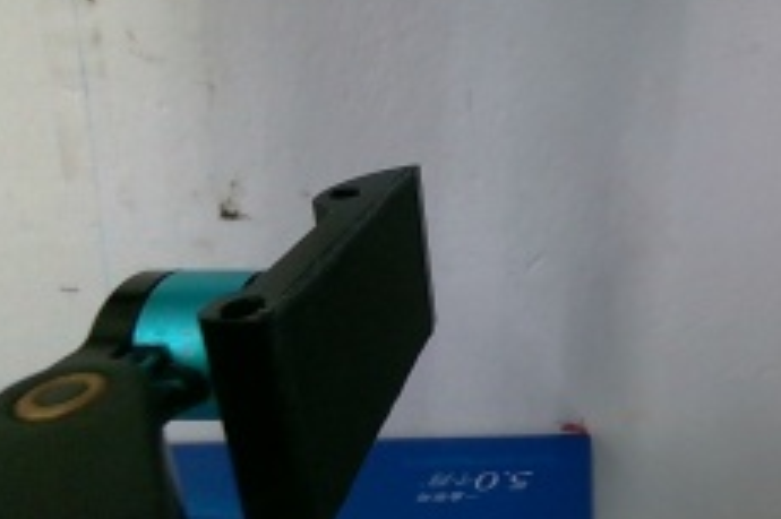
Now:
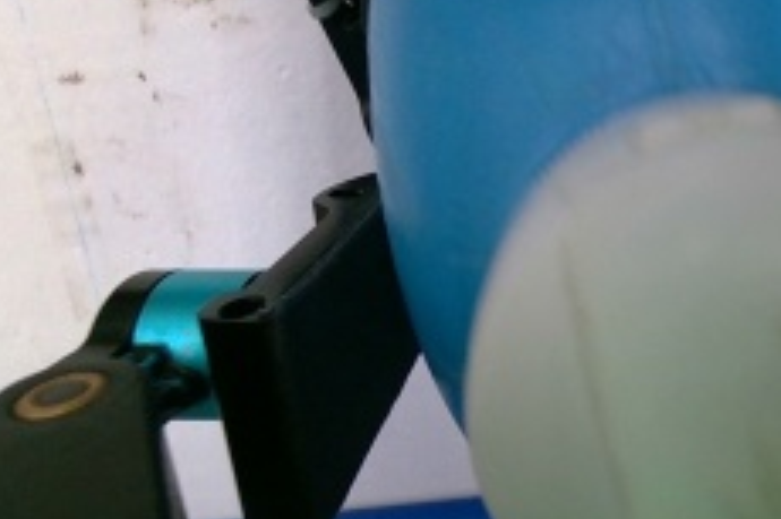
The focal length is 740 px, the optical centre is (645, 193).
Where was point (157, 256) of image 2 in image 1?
[171, 111]
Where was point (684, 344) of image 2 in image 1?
out of view
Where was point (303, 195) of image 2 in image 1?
[351, 54]
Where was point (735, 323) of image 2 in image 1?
out of view
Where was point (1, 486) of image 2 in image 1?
on the gripper
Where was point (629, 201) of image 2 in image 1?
out of view
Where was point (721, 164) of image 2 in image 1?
out of view
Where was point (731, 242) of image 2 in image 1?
out of view
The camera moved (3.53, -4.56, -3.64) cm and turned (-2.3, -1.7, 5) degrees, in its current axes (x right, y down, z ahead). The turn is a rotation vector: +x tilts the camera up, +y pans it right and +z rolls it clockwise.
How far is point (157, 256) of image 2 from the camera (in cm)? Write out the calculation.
Match in image 1: (171, 111)
Lens distortion: small
Corrected for the turn = (171, 111) rotated by (2.3, 1.7, -5) degrees = (193, 123)
Shift in y = 123 - 256 = -133 px
Pixels from centre = 123 - 193 = -70 px
Depth = (focal length · move down - pixels from centre · move ahead) / shift = (740 · (-4.56) - (-70) · (-3.64)) / (-133) = (-3374.4 - 254.8) / (-133) = -3629.2 / (-133) = 27.3 cm
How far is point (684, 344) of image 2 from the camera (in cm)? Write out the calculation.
Match in image 1: out of view, so can't triangulate
Depth by eye ≈ 5.7 cm
